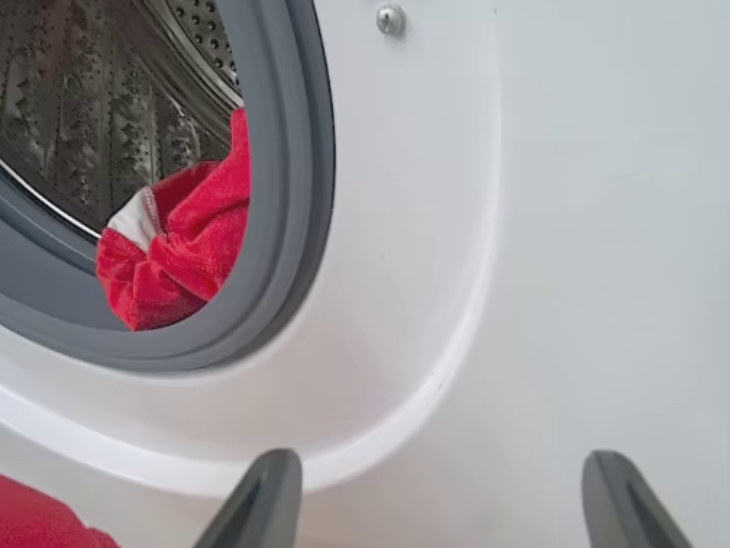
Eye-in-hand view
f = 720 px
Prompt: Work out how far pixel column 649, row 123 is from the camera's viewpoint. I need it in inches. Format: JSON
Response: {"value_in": 6.7}

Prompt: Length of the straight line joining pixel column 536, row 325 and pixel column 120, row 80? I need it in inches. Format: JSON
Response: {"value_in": 18.0}

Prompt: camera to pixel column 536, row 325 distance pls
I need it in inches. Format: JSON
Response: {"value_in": 8.6}

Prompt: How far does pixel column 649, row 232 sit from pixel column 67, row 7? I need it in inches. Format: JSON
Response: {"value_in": 18.7}

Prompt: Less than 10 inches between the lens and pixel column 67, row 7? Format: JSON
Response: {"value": false}

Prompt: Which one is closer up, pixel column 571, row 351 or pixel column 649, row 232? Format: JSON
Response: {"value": "pixel column 649, row 232"}

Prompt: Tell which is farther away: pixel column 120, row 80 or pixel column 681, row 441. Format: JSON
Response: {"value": "pixel column 120, row 80"}

